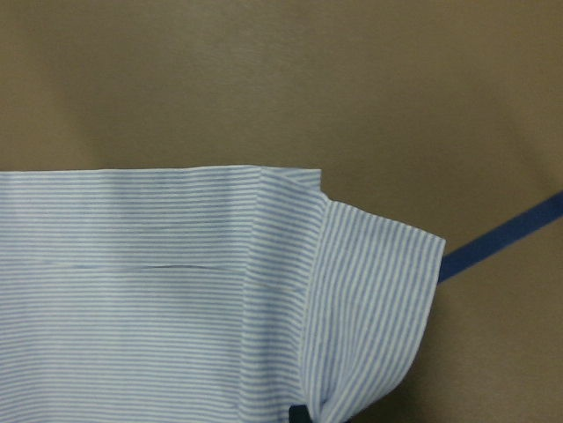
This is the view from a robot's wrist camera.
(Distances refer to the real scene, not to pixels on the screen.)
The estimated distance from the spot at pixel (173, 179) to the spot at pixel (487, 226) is 0.157 meters.
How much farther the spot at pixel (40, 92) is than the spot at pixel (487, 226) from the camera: 0.035 meters.
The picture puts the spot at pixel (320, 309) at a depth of 0.180 meters.
